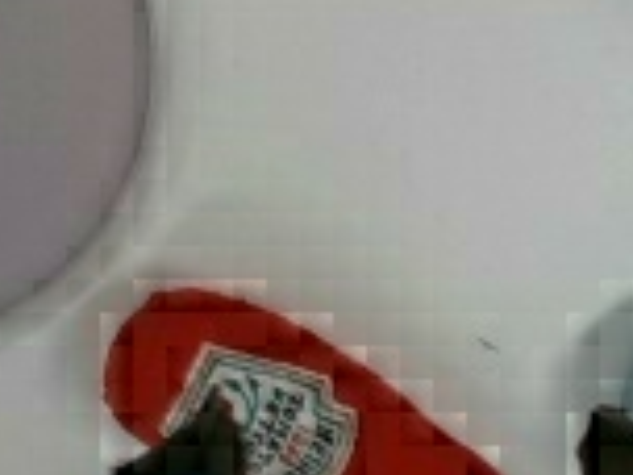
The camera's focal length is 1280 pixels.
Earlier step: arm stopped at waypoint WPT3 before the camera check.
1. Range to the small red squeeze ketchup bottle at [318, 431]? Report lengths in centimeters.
About 55.8 centimetres
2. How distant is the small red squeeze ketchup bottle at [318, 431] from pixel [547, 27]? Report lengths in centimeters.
About 20.7 centimetres
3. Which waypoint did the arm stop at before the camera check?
WPT3
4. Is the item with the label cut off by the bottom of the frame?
Yes, it runs out of the bottom edge.
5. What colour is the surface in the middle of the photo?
It's a pale greyish white.
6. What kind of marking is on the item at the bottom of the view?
a printed label with lettering
